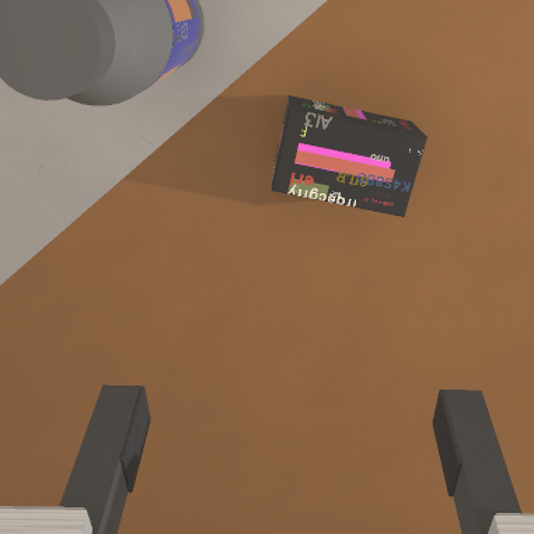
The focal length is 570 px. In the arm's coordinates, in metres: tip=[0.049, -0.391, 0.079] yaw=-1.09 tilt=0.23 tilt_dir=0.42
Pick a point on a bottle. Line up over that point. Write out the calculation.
Bottle: pixel (93, 32)
Going straight down, the gripper lands at: (289, 193)
Gap right in the picture ≈ -0.052 m
Gap up in the picture ≈ 0.074 m
Picture right, in the arm's axes = (cos(yaw), sin(yaw)) = (cos(-1.09), sin(-1.09)) = (0.462, -0.887)
Picture up, in the arm's axes = (-sin(yaw), cos(yaw)) = (0.887, 0.462)
Move = gap right · picture right + gap up · picture up = -0.052 · (0.462, -0.887) + 0.074 · (0.887, 0.462) = (0.042, 0.080) m
Target = tip + move = (0.049, -0.391) + (0.042, 0.080) = (0.091, -0.311) m
Length of the move = √(0.042² + 0.080²) = 0.090 m
Already lined up (within 0.02 m)? 0.090 ≥ 0.02, so no
